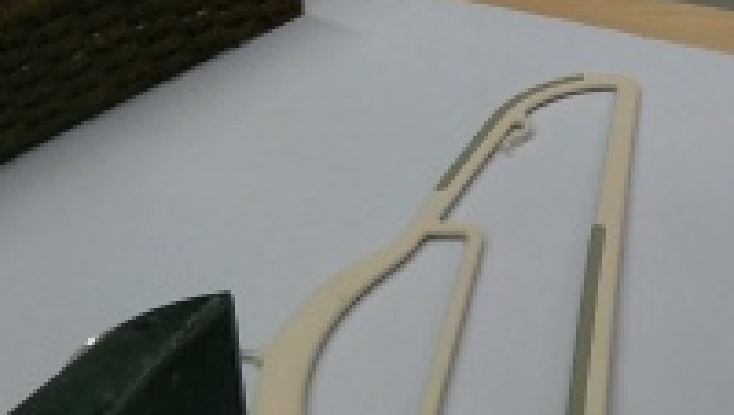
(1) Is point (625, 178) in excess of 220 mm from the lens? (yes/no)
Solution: yes
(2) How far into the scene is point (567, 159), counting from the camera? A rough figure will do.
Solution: The depth is 368 mm.
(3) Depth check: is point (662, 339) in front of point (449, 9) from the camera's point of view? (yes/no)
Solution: yes
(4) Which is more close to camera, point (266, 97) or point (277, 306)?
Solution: Point (277, 306), I think.
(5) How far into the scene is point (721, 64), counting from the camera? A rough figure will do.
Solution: 409 mm from the camera.
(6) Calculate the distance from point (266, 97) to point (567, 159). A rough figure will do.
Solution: I get 192 mm.
